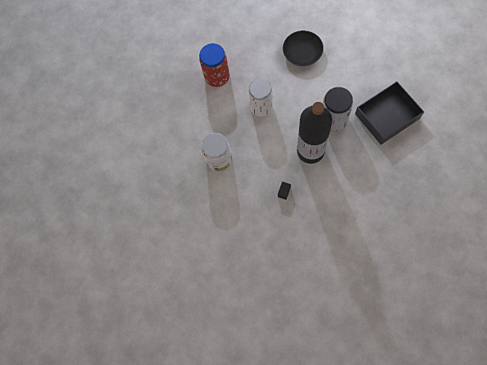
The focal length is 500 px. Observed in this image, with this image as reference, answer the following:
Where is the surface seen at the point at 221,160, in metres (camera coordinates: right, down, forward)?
(-0.067, -0.067, 1.490)

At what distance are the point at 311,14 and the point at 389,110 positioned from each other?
0.443 meters

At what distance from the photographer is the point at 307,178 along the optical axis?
5.103 ft

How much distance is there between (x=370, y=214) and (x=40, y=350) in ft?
3.452

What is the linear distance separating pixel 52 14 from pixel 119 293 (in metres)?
1.041

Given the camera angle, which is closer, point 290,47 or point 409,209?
point 409,209

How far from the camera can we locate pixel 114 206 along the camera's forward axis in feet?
5.151

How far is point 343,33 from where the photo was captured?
170.3cm

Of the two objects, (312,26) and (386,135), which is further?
(312,26)

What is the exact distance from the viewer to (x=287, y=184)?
1515 mm

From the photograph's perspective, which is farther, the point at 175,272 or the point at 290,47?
the point at 290,47

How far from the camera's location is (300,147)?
1.499 metres

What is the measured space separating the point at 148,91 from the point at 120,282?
0.637 meters

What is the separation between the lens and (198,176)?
1582 mm

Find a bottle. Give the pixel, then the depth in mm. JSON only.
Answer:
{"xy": [313, 133], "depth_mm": 1346}

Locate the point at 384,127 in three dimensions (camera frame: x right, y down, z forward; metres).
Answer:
(0.448, -0.175, 1.586)

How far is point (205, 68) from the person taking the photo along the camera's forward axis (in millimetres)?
1565

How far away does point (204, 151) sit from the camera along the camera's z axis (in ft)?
4.831
